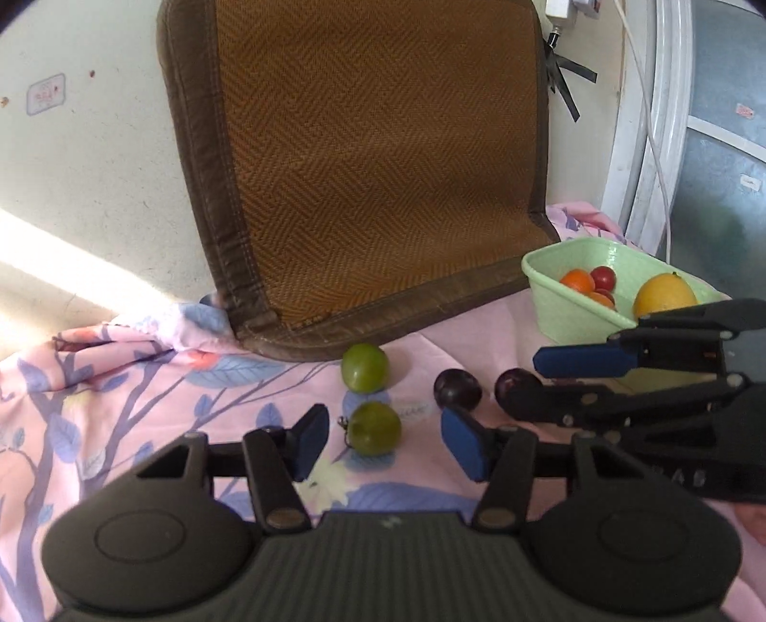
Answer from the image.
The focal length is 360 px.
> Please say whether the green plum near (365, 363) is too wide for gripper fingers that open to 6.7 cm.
no
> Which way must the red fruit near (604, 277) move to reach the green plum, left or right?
left
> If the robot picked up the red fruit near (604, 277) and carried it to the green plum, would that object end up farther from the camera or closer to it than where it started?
closer
